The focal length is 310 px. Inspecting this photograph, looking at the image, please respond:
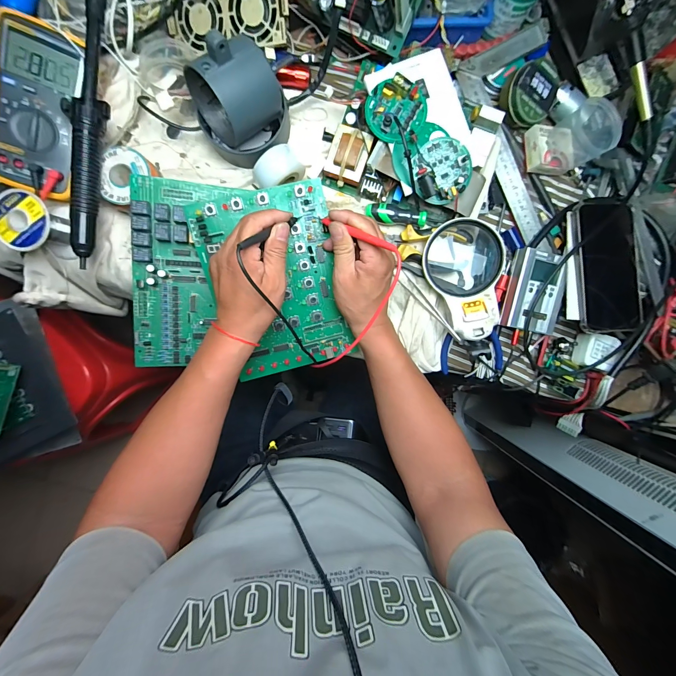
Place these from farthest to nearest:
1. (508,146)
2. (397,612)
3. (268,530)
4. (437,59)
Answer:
1. (508,146)
2. (437,59)
3. (268,530)
4. (397,612)

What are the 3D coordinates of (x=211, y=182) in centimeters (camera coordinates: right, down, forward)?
(-16.7, -20.5, 41.2)

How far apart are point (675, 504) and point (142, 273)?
0.847 meters

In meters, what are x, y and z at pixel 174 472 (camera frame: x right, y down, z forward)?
(-0.164, 0.135, 0.315)

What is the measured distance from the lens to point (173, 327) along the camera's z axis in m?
0.395

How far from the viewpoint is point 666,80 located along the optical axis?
1.337ft

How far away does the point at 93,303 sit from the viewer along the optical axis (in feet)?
1.531

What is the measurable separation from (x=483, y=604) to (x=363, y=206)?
1.410 feet

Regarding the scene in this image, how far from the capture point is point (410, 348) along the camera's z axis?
16.63 inches

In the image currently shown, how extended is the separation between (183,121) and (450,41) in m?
0.350

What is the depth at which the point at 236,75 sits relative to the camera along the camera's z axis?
12.58 inches

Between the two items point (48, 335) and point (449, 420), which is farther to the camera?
point (48, 335)

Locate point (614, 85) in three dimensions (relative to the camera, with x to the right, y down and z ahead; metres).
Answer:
(0.370, -0.338, 0.420)

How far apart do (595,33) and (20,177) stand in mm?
714

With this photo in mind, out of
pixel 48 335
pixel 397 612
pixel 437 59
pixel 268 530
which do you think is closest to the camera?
pixel 397 612

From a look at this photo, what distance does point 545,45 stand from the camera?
0.400 metres

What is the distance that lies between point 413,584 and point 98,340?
76.0cm

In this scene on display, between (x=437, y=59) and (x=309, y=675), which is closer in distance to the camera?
(x=309, y=675)

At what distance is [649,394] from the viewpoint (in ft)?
1.508

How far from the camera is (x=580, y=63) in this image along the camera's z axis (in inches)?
16.45

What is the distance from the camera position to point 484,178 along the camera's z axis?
38.7 cm

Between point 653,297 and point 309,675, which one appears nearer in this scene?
point 309,675

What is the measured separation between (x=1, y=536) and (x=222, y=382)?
1.444 metres
